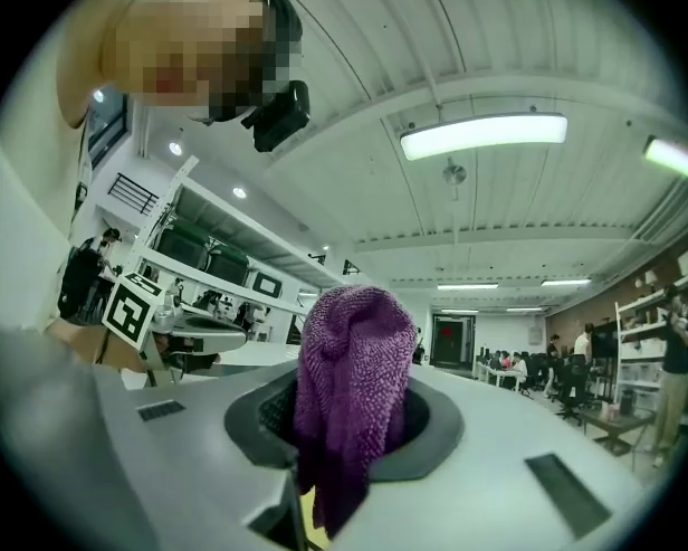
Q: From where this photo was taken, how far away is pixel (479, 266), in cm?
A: Pixel (479, 266) sits about 294 centimeters away.
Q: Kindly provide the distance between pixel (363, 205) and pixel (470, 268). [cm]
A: ~275 centimeters
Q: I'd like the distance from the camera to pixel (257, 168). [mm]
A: Approximately 1744 millimeters.
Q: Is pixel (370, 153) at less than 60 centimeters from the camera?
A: no
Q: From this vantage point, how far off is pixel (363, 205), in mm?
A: Approximately 2177 millimeters.
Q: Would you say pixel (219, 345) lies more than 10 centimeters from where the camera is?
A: yes
